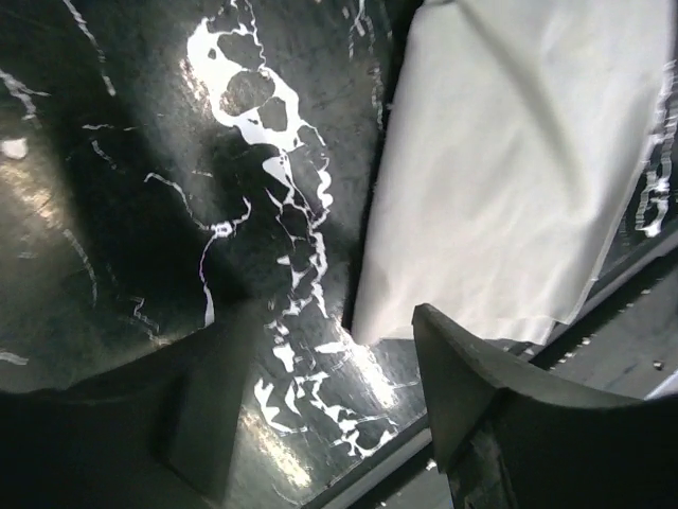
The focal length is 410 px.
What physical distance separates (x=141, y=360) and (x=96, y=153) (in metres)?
0.061

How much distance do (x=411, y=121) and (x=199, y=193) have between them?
7.7 centimetres

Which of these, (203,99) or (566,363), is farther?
(566,363)

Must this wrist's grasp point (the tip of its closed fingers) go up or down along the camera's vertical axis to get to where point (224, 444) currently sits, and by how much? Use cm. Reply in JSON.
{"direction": "down", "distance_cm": 3.0}

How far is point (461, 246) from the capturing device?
18.6 centimetres

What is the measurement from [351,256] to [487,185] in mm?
69

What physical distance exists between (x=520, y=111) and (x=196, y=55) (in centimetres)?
12.9

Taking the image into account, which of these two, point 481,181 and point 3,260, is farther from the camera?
point 481,181

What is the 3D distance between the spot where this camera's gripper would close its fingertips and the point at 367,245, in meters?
0.030

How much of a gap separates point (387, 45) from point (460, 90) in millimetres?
35

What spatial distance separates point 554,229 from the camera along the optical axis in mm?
210

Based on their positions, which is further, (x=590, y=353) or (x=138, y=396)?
(x=590, y=353)

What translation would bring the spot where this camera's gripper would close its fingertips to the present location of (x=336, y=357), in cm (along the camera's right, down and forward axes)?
(0.0, 2.4, 3.0)

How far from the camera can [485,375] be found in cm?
8.3

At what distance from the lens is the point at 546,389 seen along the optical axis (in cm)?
7.3

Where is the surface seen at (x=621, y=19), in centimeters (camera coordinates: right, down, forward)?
(12.1, -10.3, 17.6)

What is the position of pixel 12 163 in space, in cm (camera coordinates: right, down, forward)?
(-8.5, -2.4, 10.5)

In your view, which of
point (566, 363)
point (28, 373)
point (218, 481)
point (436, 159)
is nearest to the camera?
point (218, 481)

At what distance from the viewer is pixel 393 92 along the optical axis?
0.471 ft

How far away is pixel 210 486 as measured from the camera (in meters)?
0.098

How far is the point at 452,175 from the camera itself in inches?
6.57

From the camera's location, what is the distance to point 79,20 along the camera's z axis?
0.100 m

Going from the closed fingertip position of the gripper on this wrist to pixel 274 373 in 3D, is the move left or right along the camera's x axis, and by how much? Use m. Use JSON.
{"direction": "left", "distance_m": 0.025}

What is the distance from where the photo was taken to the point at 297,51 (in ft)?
0.408

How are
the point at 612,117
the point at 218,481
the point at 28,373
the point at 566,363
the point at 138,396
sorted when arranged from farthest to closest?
the point at 566,363 > the point at 612,117 > the point at 28,373 > the point at 218,481 > the point at 138,396

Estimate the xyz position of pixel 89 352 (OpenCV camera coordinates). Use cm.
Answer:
(-8.1, 3.0, 13.2)

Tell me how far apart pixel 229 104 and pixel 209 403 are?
0.084m
